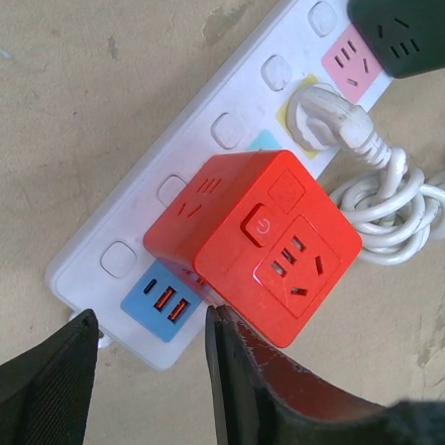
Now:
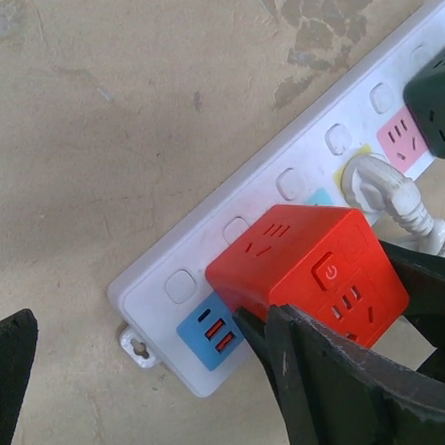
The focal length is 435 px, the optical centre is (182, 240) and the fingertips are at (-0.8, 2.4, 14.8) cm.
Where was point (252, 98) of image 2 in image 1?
[177, 37]
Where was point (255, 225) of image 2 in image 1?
[192, 182]
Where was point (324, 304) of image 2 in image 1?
[263, 262]
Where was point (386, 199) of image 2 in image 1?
[335, 133]
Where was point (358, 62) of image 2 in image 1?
out of view
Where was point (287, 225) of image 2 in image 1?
[218, 178]
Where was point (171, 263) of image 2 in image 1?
[103, 236]
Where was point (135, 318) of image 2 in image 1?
[71, 299]
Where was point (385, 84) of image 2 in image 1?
[325, 2]
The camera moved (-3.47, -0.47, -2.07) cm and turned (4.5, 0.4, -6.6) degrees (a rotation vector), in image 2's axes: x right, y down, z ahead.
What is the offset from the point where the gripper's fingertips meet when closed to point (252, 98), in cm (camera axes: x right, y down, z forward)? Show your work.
Same point in image 1: (177, 37)
Lens distortion: small
Corrected for the turn = (177, 37) rotated by (-4.5, -0.4, 6.6) degrees = (195, 78)
Shift in x = 195 − 252 = -57 px
Pixels from centre = 195 − 182 = 13 px
Depth = (focal length × move right − pixels from centre × move ahead) ÷ shift = (435 × (-3.47) − 13 × (-2.07)) ÷ (-57) = (-1509.45 − (-26.91)) ÷ (-57) = -1482.54 ÷ (-57) = 26.0 cm
Right of the camera = (x − centre x) × depth ÷ focal length = (252 − 182) × 26.0 ÷ 435 = 4.2 cm
Down from the camera = (y − centre y) × depth ÷ focal length = (98 − 240) × 26.0 ÷ 435 = -8.5 cm
From the fingertips = (right, down, depth) − fingertips = (4.2, -8.5, 26.0) − (-0.8, 2.4, 14.8) = (5.0, -10.9, 11.2) cm
Is that point where the fingertips would close? no
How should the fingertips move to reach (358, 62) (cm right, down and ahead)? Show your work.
Same point in image 1: out of view, so can't triangulate
Depth ≈ 27.9 cm
Right of the camera ≈ 11.4 cm
Down from the camera ≈ -11.6 cm
From the fingertips = (right, down, depth) − fingertips = (11.4, -11.6, 27.9) − (-0.8, 2.4, 14.8) = (12.2, -14.0, 13.1) cm
Is that point where the fingertips would close? no
